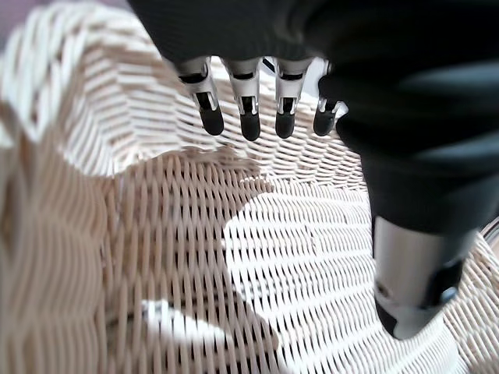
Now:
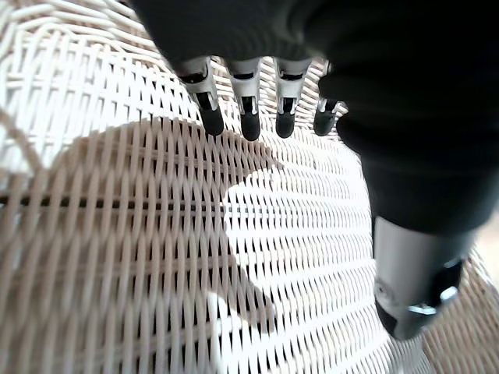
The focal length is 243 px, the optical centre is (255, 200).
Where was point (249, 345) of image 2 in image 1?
out of view
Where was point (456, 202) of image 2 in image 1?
on the gripper
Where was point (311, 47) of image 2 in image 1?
on the gripper
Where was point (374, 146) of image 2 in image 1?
on the gripper
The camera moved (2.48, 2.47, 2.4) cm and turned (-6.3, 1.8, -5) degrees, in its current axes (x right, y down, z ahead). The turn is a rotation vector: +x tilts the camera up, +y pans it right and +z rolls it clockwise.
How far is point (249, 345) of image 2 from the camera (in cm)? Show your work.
Same point in image 1: out of view, so can't triangulate
Depth ≈ 11.7 cm
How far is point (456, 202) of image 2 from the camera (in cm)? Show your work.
Same point in image 1: it moves with the camera, so can't triangulate
Depth ≈ 5.3 cm
